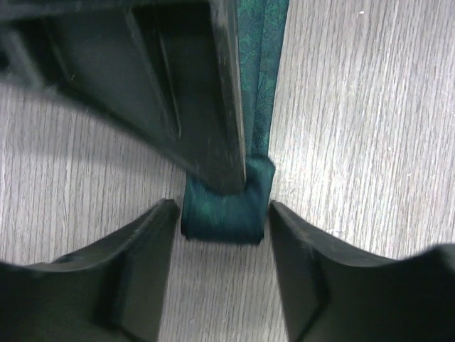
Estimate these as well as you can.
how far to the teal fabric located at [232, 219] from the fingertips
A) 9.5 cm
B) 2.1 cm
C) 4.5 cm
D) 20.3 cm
B) 2.1 cm
